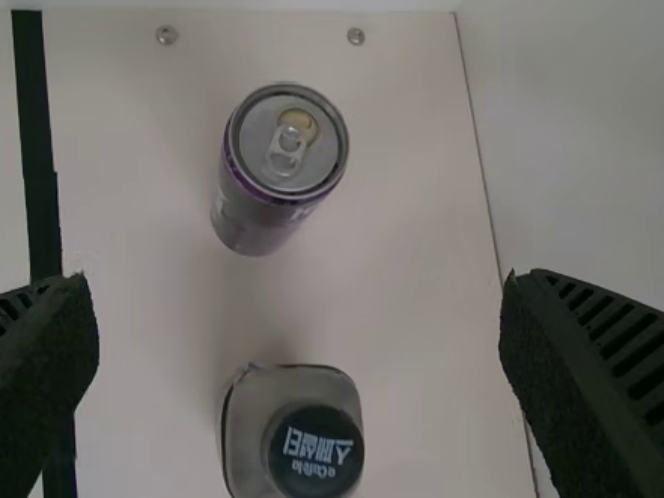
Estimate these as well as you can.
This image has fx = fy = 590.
Prompt: Need depth of the spot at pixel (142, 227) from the camera.
Response: About 389 millimetres from the camera.

Prompt: From the camera's point of view, is the spot at pixel (161, 298) or the spot at pixel (652, 98) farther away?
Response: That would be the spot at pixel (161, 298).

Prompt: Tell me the distance between the camera and the spot at pixel (327, 397).
Response: About 253 millimetres from the camera.

Prompt: nearer the camera? the spot at pixel (607, 59) or the spot at pixel (207, 181)
Response: Closer: the spot at pixel (607, 59)

Prompt: Along the viewing direction, how far away is the spot at pixel (288, 327)?
Response: Close to 400 millimetres.

